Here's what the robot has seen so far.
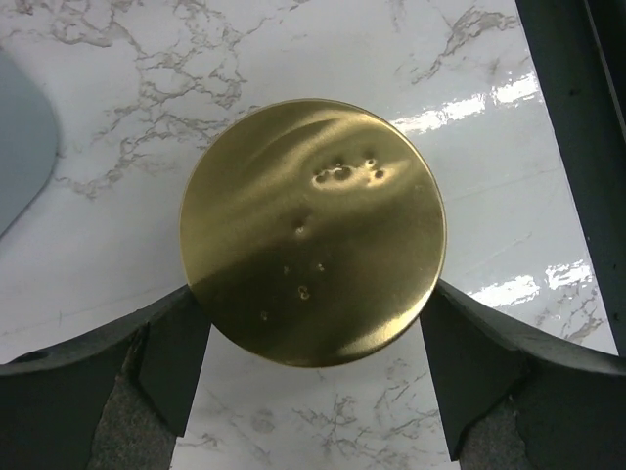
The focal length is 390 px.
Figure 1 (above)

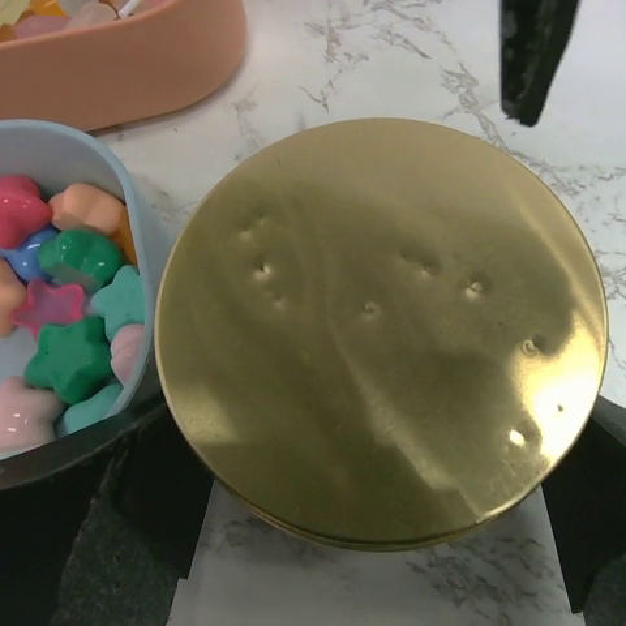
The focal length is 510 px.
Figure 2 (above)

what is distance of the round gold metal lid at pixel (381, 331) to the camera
3.4 in
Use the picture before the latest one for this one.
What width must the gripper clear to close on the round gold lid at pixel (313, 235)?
3.1 in
